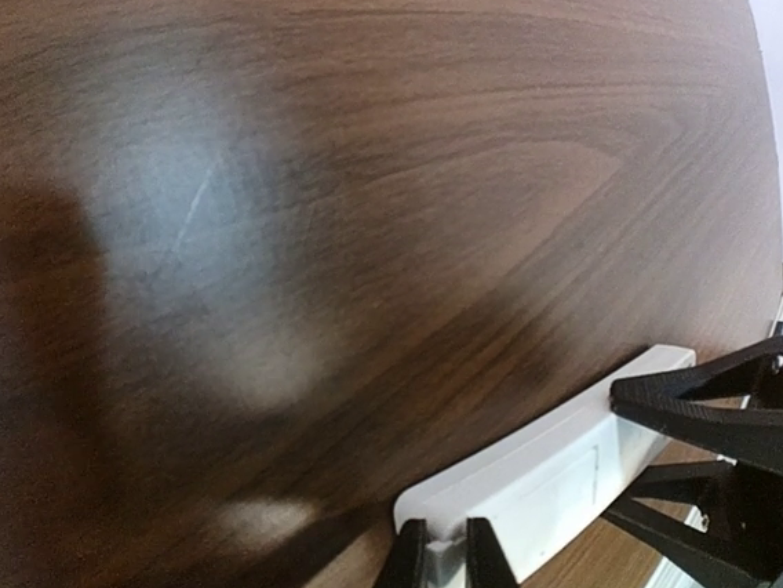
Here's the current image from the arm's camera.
> i need the depth for the small white rectangular cover plate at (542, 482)
Give it in centimeters.
10.8 cm.
